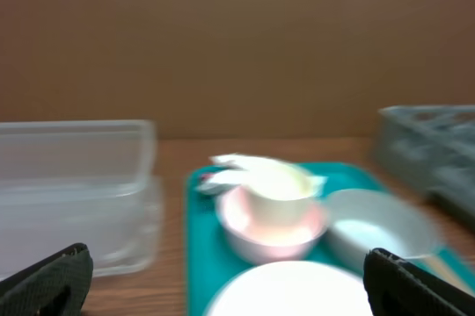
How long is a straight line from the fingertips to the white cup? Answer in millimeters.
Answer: 228mm
